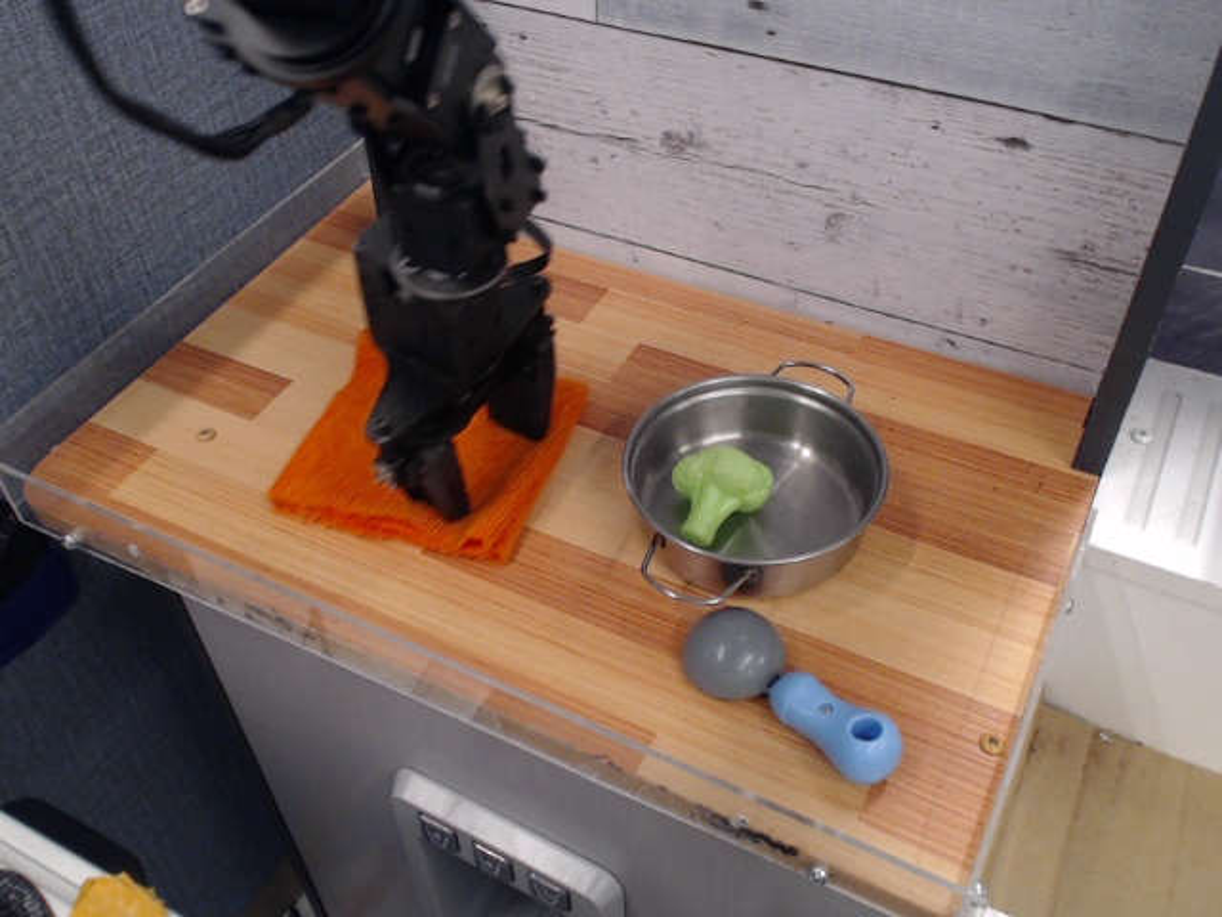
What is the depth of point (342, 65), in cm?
27.5
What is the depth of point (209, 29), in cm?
29.4
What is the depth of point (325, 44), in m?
0.269
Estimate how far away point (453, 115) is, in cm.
33.1
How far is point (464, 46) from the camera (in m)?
0.328
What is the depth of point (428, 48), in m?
0.316
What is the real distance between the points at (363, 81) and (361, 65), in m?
0.013
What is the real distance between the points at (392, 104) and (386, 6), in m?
0.042
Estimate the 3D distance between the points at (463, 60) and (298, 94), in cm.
4.7
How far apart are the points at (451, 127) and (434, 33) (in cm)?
2.8
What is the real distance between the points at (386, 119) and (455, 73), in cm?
2.4
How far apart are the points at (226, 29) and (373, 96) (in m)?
0.039
